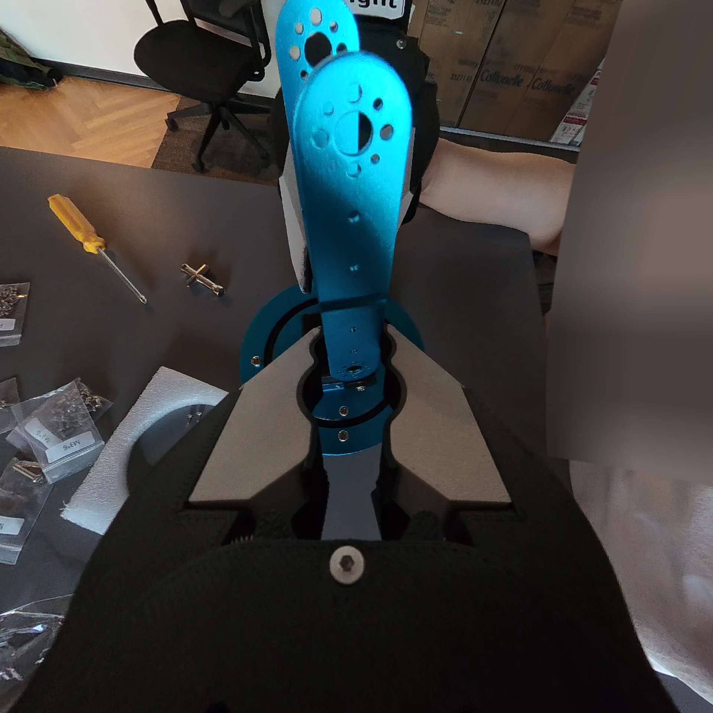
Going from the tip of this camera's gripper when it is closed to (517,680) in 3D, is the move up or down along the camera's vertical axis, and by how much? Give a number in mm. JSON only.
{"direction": "down", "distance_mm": 57}

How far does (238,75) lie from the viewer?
146.8 centimetres

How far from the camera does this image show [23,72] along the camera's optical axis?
5.993 ft

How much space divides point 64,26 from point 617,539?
125.18 inches

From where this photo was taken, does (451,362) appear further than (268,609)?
Yes

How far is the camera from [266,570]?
49 mm

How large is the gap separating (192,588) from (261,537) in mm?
12

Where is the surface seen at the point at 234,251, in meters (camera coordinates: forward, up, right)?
(0.300, 0.105, -0.123)

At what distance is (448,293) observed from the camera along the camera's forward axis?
12.33 inches

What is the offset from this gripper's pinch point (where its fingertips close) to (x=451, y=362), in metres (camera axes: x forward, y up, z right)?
(0.133, -0.021, 0.091)

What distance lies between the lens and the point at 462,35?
1.734m

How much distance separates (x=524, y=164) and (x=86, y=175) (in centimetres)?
45.8

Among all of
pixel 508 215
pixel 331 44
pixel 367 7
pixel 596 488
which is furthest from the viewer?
pixel 508 215

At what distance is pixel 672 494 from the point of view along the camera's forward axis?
0.660ft

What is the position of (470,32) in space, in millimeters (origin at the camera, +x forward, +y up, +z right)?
(1722, 1865, 657)

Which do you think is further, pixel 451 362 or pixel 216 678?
pixel 451 362

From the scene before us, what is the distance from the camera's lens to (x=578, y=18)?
165.1cm

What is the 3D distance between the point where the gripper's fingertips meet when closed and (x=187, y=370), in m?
0.178

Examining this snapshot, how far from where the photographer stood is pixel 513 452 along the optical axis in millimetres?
74

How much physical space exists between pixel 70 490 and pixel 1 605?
0.070 meters

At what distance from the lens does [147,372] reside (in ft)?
0.821

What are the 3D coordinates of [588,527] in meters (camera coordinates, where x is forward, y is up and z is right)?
(0.059, -0.034, 0.046)

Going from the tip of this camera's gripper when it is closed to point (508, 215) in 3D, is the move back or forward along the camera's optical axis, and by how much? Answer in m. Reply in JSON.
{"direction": "forward", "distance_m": 0.185}

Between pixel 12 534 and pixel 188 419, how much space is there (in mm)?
125

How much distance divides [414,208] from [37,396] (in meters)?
0.319

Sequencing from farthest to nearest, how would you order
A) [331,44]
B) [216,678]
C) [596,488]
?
1. [596,488]
2. [331,44]
3. [216,678]
